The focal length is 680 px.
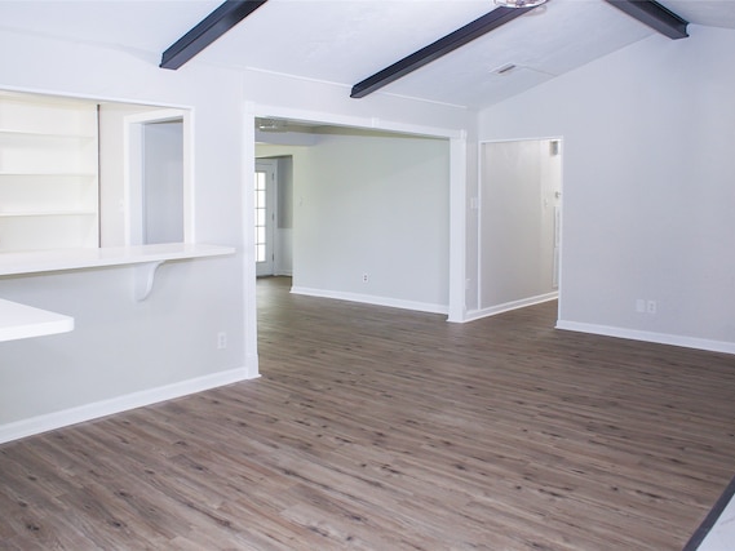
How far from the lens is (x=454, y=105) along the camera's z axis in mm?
6639

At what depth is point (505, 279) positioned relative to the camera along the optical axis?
301 inches

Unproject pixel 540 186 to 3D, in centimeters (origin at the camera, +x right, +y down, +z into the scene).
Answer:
(206, -106, 811)

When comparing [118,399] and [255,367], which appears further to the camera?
[255,367]

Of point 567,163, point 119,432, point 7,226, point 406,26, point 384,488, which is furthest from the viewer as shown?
point 567,163

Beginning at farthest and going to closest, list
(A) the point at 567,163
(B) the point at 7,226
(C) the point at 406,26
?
(A) the point at 567,163
(B) the point at 7,226
(C) the point at 406,26

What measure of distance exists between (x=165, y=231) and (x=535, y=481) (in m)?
3.64

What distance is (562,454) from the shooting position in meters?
3.49

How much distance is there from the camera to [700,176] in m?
5.84

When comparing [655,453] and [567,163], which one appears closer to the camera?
[655,453]

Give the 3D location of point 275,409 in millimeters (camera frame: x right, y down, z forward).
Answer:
(-565, 827, 4152)

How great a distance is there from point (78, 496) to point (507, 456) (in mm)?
2048

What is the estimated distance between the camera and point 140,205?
5.30m

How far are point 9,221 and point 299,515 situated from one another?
13.5ft

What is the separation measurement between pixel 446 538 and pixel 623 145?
4.70 metres

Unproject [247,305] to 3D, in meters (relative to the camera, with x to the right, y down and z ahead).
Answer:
(-0.85, 0.21, 4.76)

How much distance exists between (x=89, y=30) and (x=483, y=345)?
3975 millimetres

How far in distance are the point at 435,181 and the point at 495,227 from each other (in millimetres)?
828

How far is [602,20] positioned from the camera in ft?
17.2

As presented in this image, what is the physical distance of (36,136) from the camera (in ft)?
18.3

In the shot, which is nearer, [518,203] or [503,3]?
[503,3]

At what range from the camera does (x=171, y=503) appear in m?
2.88

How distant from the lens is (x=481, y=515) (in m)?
2.82
